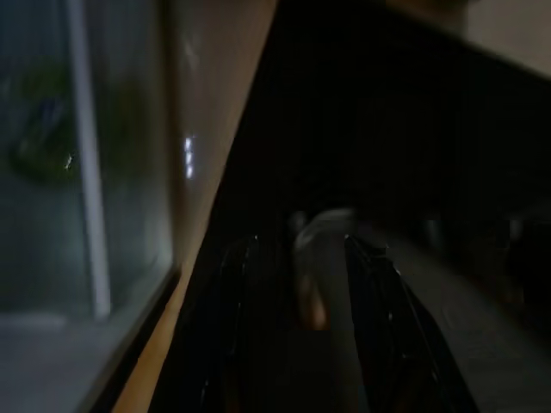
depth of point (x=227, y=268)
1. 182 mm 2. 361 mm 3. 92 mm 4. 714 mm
3
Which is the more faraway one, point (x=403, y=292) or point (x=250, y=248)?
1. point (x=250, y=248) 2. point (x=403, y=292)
1
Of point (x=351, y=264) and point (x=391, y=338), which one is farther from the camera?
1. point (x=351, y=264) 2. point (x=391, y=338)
1
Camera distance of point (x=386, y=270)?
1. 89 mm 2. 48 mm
1
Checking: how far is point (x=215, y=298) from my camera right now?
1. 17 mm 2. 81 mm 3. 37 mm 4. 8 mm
2
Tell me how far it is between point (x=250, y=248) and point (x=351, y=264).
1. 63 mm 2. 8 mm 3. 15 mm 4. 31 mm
4
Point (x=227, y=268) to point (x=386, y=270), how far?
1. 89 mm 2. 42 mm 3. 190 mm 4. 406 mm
2
